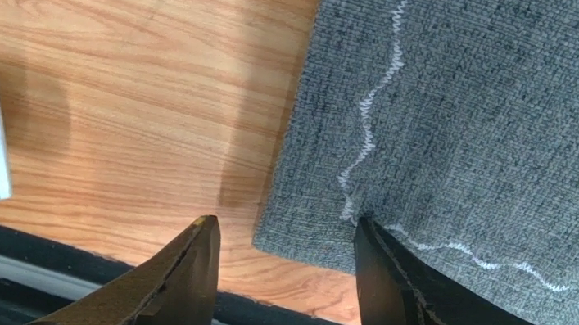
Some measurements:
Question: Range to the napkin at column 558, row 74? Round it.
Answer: 0.12 meters

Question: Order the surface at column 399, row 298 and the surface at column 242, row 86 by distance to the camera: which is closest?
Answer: The surface at column 399, row 298

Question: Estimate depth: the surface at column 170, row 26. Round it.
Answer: 0.13 meters

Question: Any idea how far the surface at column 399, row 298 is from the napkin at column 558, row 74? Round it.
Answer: 0.07 meters

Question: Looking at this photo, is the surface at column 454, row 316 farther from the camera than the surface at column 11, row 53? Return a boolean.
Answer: False

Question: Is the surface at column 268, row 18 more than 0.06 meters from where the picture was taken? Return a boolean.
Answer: True

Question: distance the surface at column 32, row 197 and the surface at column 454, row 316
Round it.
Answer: 0.14 meters

